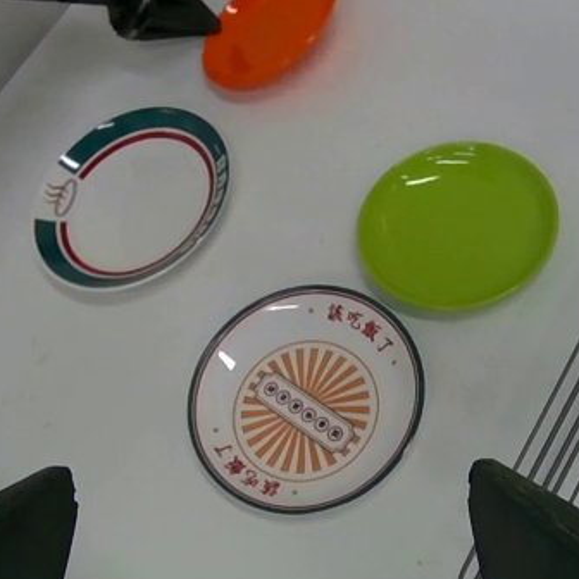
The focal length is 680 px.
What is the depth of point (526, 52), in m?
0.58
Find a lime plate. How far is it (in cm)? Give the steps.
Position in the image: (457, 228)
Opposite edges: (359, 225), (557, 225)
Size in pixels = 557 − 359 = 198 px
Real size ≈ 15.1 cm
Distance = focal length × real size / size in pixels = 680 × 15.1 / 198 = 51.9 cm
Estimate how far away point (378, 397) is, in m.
0.50
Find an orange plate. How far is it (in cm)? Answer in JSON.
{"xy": [278, 14], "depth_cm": 67.5}
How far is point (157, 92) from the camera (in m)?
0.68
